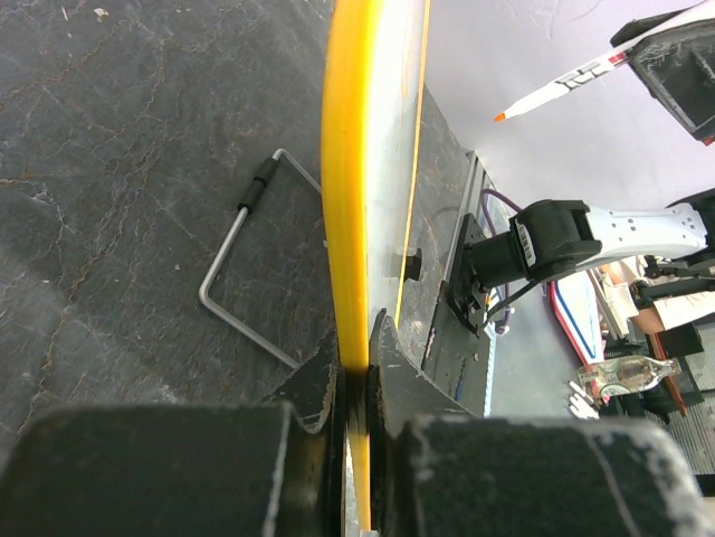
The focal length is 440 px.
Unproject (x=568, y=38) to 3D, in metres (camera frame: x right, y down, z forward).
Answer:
(0.308, -0.349, 0.656)

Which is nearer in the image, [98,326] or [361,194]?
[361,194]

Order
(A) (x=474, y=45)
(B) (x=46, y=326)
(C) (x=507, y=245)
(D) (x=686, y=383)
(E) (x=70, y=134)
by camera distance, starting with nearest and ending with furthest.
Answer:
(B) (x=46, y=326)
(E) (x=70, y=134)
(C) (x=507, y=245)
(A) (x=474, y=45)
(D) (x=686, y=383)

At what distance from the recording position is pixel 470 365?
48.8 cm

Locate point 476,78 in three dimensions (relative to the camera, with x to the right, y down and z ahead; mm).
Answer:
(186, -317, 726)

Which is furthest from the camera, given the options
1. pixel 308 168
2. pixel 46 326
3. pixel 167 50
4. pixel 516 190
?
pixel 516 190

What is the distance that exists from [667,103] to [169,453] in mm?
325

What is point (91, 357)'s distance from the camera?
0.189 m

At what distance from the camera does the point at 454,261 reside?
54.9 cm

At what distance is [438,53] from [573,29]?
0.664ft

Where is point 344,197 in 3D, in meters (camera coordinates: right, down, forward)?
(-0.003, -0.011, 0.065)

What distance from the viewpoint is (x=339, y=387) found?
9.5cm

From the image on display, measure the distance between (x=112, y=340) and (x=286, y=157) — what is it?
0.649ft

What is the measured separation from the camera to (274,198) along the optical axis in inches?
12.54

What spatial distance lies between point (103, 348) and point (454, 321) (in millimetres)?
370

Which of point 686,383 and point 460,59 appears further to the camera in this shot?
point 686,383

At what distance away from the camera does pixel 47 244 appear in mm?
189

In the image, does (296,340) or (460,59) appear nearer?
(296,340)

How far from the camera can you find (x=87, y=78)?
0.229 metres

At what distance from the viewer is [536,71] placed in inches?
27.38

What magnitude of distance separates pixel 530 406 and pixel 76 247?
575 millimetres

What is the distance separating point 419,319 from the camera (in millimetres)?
434

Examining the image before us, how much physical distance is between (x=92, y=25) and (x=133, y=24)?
2.9 centimetres
